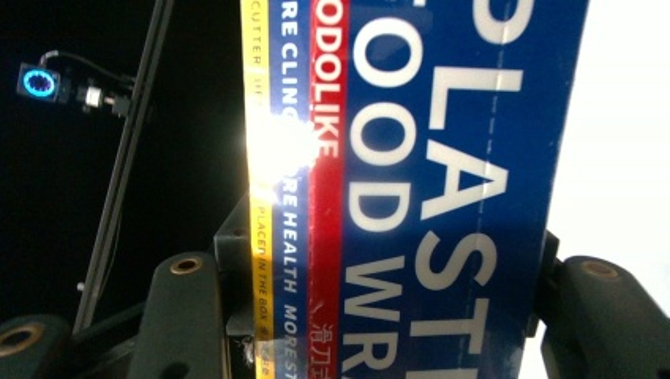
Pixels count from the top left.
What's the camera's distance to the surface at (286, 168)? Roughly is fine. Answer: The camera is 6 cm from the surface at (286, 168).
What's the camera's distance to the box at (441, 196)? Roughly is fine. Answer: The camera is 7 cm from the box at (441, 196).
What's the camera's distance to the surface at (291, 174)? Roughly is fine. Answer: The camera is 7 cm from the surface at (291, 174).
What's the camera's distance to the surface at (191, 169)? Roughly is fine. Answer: The camera is 100 cm from the surface at (191, 169).
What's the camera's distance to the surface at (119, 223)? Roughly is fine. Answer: The camera is 96 cm from the surface at (119, 223).
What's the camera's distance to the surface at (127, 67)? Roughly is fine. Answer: The camera is 89 cm from the surface at (127, 67).
